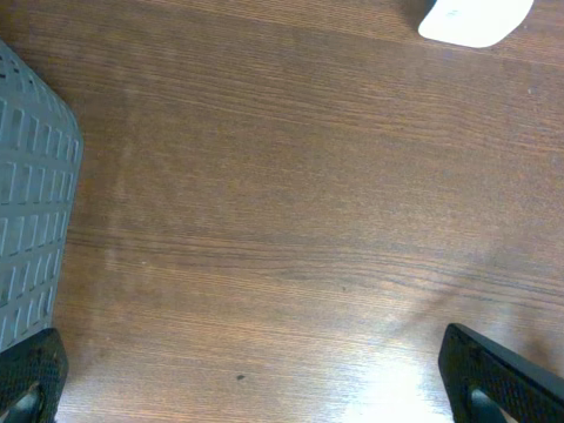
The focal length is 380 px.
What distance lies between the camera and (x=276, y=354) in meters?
0.421

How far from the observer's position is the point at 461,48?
1.443 ft

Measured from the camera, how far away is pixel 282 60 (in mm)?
418

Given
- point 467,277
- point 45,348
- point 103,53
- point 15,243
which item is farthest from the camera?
point 467,277

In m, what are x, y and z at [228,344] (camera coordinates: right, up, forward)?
(-0.059, -0.146, 0.415)

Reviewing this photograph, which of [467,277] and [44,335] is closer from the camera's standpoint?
[44,335]

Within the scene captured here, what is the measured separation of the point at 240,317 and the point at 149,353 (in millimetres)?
106

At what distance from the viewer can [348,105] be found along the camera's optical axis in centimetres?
42.7

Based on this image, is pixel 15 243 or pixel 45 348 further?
pixel 15 243

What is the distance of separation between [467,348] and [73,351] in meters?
0.426

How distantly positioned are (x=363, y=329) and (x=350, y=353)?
0.098 feet

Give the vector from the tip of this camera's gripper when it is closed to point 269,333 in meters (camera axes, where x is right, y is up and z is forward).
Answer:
(-0.007, -0.100, 0.325)

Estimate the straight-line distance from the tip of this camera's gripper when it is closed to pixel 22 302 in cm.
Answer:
28.8

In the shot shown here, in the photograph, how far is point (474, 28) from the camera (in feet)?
1.337

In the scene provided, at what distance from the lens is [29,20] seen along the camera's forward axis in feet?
1.274

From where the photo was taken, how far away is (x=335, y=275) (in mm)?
427

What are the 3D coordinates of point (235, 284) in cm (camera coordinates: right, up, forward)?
(-5.1, -8.0, 41.5)

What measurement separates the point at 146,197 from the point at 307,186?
17.5cm

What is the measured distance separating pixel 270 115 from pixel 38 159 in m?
0.232

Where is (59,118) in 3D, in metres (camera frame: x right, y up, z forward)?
(-0.192, 0.081, 0.316)

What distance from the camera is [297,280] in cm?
42.3

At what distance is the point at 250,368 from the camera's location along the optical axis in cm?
41.8

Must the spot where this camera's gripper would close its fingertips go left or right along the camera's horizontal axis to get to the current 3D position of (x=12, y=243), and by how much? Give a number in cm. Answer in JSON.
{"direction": "left", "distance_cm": 18.5}

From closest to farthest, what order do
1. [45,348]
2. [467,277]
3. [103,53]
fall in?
[45,348] < [103,53] < [467,277]

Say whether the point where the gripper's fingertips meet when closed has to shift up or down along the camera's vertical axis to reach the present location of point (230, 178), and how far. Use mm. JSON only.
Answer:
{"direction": "up", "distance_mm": 71}

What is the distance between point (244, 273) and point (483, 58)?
0.361 m
